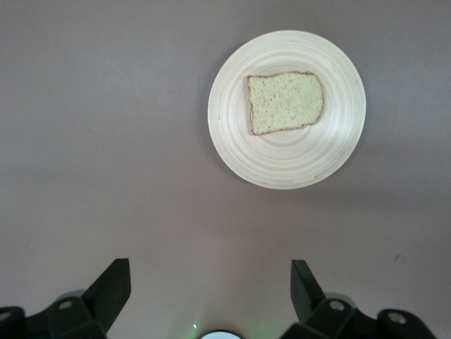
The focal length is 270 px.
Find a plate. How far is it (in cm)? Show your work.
Pixel: (287, 159)
Edge pixels: (286, 30), (286, 188)
Span in the image = 188 − 30 = 158 px
Real span ≈ 30.6 cm
Depth = focal length × real span / span in the image = 270 × 30.6 / 158 = 52.3 cm
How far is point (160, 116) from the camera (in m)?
0.588
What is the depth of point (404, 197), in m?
0.589
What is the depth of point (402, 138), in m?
0.563
